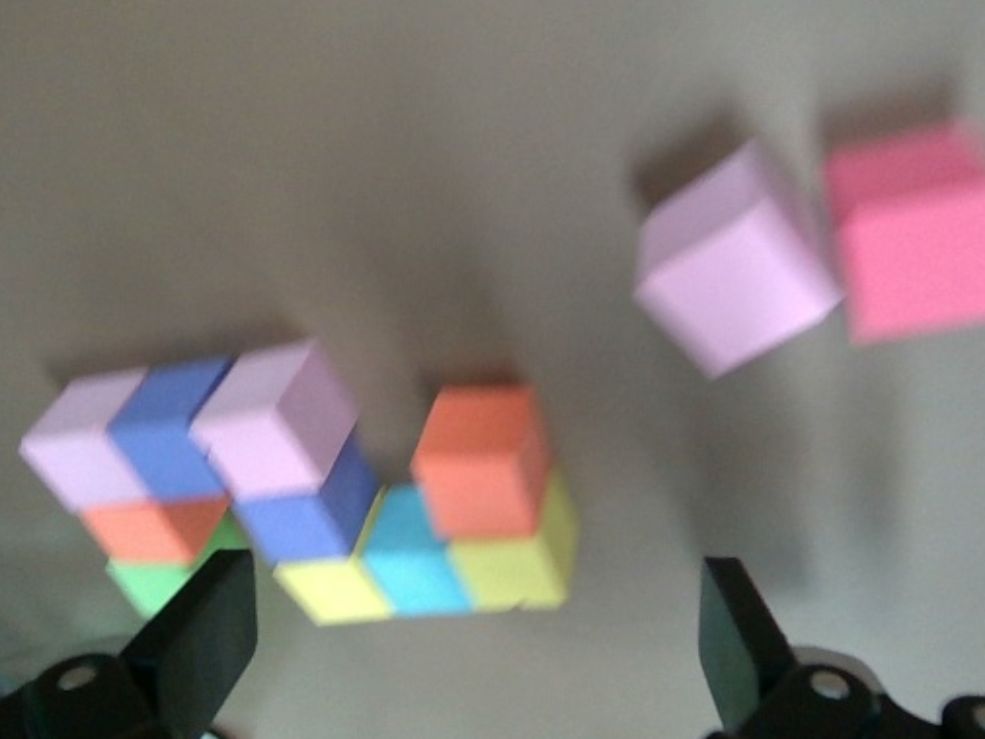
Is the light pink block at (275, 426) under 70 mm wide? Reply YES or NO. NO
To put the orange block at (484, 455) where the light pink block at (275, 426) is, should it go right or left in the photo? left
